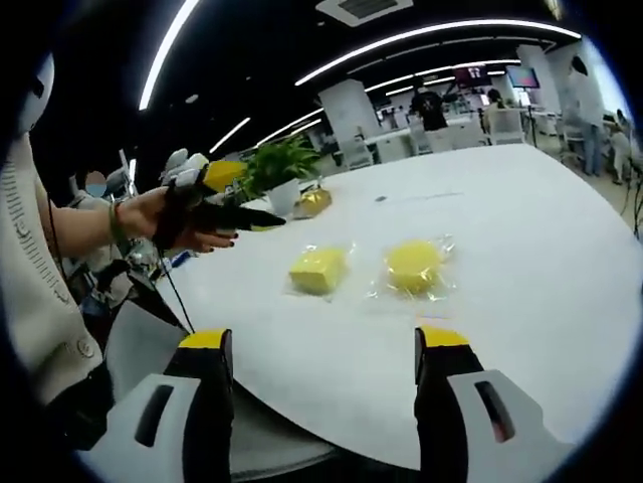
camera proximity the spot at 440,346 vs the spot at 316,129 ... The spot at 440,346.
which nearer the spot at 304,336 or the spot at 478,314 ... The spot at 478,314.
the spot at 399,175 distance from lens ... 80.7 centimetres.
